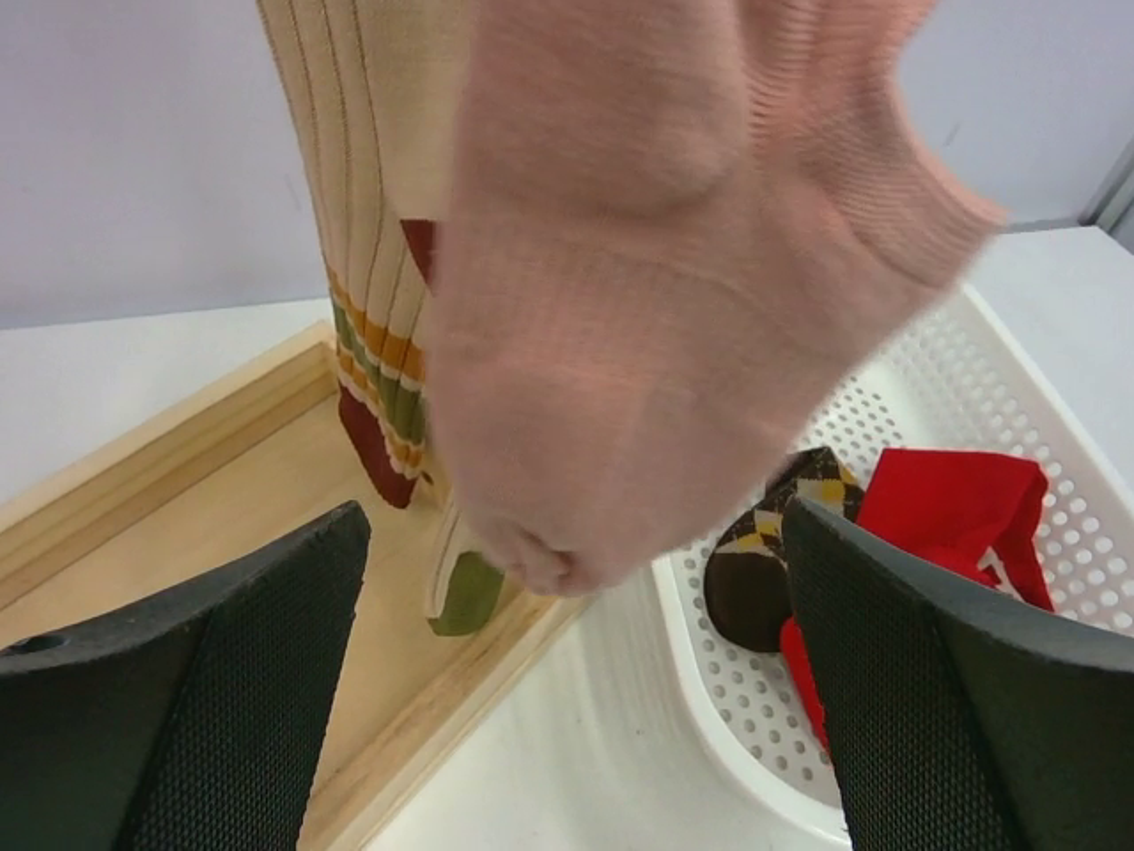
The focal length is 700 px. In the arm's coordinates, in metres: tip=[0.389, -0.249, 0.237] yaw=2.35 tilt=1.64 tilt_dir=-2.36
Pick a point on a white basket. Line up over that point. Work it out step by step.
White basket: pixel (954, 385)
Going straight down, the gripper lands at: (538, 810)
Gap right in the image ≈ 0.254 m
Gap up in the image ≈ 0.231 m
Image right, in the arm's axes = (cos(yaw), sin(yaw)) = (cos(2.35), sin(2.35)) = (-0.703, 0.711)
Image up, in the arm's axes = (-sin(yaw), cos(yaw)) = (-0.711, -0.703)
Move = gap right · image right + gap up · image up = 0.254 · (-0.703, 0.711) + 0.231 · (-0.711, -0.703) = (-0.343, 0.018) m
New position = tip + move = (0.389, -0.249) + (-0.343, 0.018) = (0.046, -0.231) m
Distance to move = √((-0.343)² + 0.018²) = 0.343 m
Lined up to begin with (within 0.02 m)? 0.343 ≥ 0.02, so no
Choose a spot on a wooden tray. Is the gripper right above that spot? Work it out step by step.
Wooden tray: pixel (250, 460)
Going straight down, the gripper lands at: (538, 810)
Gap right in the image ≈ -0.181 m
Gap up in the image ≈ 0.186 m
Image right, in the arm's axes = (cos(yaw), sin(yaw)) = (cos(2.35), sin(2.35)) = (-0.703, 0.711)
Image up, in the arm's axes = (-sin(yaw), cos(yaw)) = (-0.711, -0.703)
Move = gap right · image right + gap up · image up = -0.181 · (-0.703, 0.711) + 0.186 · (-0.711, -0.703) = (-0.005, -0.259) m
New position = tip + move = (0.389, -0.249) + (-0.005, -0.259) = (0.384, -0.508) m
Distance to move = √((-0.005)² + (-0.259)²) = 0.259 m
Lined up (within 0.02 m)? 0.259 ≥ 0.02, so no
